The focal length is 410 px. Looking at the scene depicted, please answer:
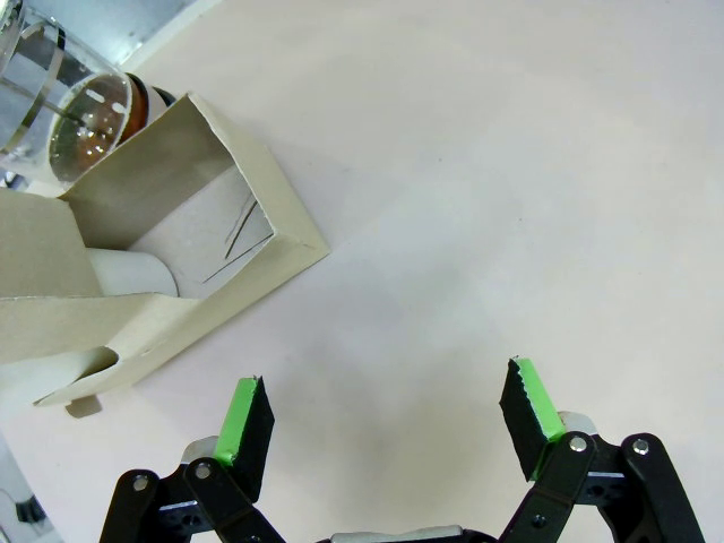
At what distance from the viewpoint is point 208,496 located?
0.262 feet

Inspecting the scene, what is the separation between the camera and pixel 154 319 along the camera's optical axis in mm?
175

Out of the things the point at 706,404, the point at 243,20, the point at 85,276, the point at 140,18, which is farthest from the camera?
the point at 140,18

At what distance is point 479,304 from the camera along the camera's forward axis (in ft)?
0.758

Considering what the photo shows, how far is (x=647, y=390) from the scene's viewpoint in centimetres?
21.0

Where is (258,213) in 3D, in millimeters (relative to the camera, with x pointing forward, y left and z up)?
(254, 66, 41)

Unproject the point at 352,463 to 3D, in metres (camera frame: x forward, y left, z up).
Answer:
(0.236, 0.006, -0.115)

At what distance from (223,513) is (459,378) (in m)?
0.178

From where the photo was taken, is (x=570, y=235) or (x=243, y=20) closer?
(x=570, y=235)

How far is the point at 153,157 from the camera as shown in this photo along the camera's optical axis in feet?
0.643

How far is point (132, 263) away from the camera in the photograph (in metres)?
0.229

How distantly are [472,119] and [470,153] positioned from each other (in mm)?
23

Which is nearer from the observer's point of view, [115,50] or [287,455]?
[287,455]

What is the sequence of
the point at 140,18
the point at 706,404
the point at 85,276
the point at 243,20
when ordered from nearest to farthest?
the point at 85,276 → the point at 706,404 → the point at 243,20 → the point at 140,18

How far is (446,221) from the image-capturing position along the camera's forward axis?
0.778 ft

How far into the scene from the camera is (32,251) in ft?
0.446

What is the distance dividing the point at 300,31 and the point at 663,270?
29.9cm

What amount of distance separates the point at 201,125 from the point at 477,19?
0.654 ft

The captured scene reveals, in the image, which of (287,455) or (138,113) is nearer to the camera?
(138,113)

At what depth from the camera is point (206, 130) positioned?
20.2 cm

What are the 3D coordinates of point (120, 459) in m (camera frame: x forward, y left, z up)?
(0.263, 0.191, -0.144)

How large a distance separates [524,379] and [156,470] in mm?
273

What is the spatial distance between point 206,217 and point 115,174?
0.257 feet
